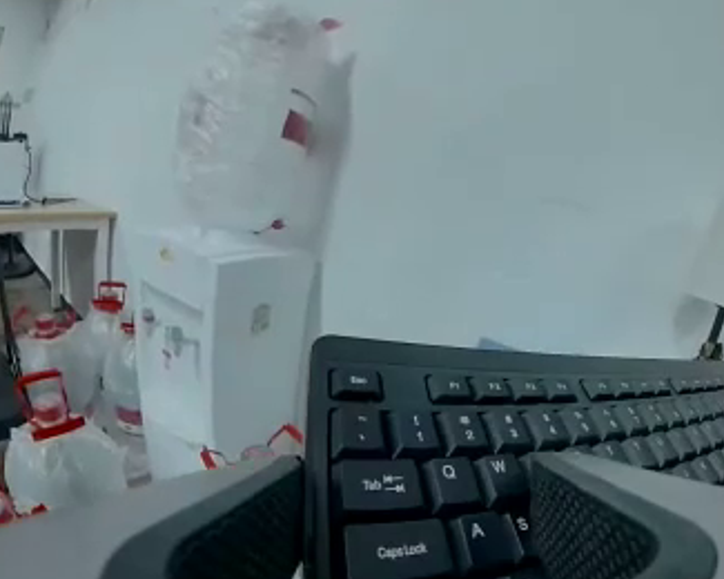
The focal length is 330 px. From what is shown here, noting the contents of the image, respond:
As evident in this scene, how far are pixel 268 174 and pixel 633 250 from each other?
0.722 m

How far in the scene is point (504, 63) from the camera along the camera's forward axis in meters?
0.559

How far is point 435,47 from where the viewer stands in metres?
0.627

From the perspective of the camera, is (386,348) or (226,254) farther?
(226,254)

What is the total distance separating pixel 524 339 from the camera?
0.603 meters

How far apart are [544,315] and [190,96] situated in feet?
2.650

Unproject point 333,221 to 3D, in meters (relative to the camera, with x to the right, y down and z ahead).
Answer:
(-0.071, -0.161, 0.800)

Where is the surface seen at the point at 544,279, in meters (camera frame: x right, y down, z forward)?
(0.343, -0.020, 0.573)

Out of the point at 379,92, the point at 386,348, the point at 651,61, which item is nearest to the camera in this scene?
the point at 386,348

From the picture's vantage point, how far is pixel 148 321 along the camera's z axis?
2.333 feet

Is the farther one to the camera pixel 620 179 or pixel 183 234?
pixel 183 234

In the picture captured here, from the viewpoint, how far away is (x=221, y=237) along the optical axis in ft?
2.234

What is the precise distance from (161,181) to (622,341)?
1.510 metres

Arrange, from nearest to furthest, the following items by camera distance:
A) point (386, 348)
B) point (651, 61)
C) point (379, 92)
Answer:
point (386, 348)
point (651, 61)
point (379, 92)

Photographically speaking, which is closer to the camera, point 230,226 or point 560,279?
point 560,279

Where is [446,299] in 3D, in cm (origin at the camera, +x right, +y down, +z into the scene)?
(17.4, 2.1, 67.8)

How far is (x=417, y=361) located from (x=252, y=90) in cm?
65.1

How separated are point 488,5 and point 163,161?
3.881 ft

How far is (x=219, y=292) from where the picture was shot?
0.592 metres

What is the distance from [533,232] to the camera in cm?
57.5

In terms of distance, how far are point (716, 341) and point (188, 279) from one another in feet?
3.024

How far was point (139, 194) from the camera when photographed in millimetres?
1292

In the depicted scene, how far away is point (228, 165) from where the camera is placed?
624 mm
